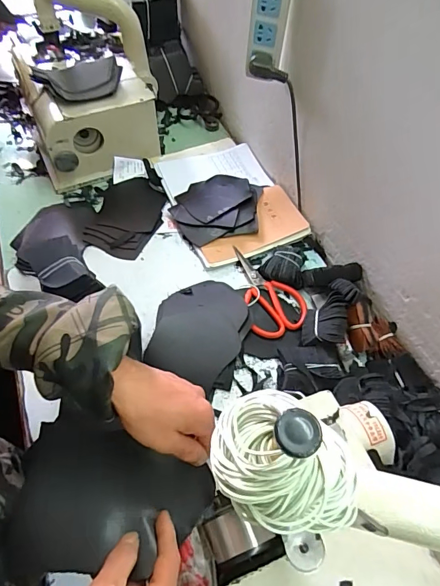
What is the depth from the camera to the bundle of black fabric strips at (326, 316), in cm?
61.5
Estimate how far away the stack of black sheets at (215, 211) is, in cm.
77.5
